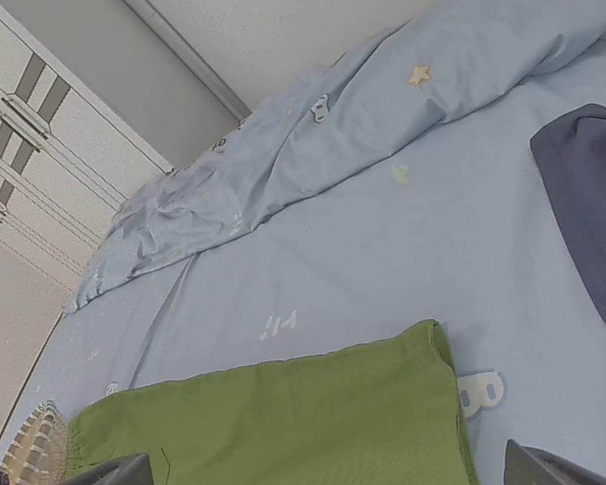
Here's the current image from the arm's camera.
Tell me the distance between the camera and point 161,282. Reply in plain English.

It's 29.6 inches away.

Determine whether point 252,158 or point 14,81 is closer to the camera. Reply in plain English.

The closer one is point 252,158.

Depth order question: does point 535,121 come after point 241,316 going away from the camera? (yes/no)

No

Would you say point 538,464 or point 507,125 is farther from the camera? Reply in plain English.

Point 507,125, it's more distant.

